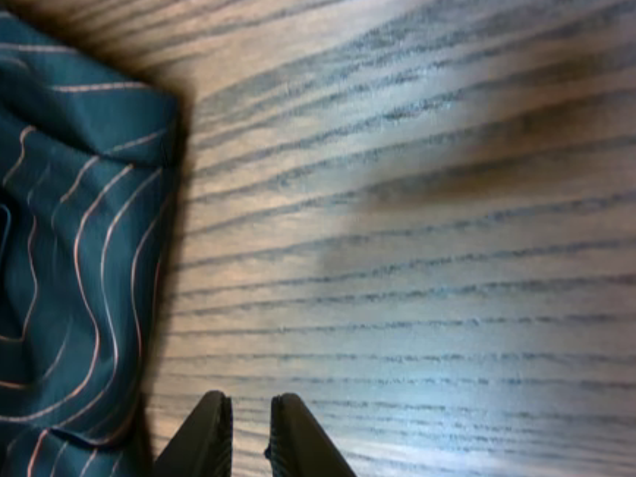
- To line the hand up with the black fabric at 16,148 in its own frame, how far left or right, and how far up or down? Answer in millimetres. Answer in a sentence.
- In the tool frame, pointing the fingers straight at the black fabric at 16,148 calls for a shift of 71 millimetres to the left and 37 millimetres up.
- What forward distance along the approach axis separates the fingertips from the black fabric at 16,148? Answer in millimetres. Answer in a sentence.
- Only counting the approach direction, the black fabric at 16,148 is forward of the fingertip plane by 70 millimetres.
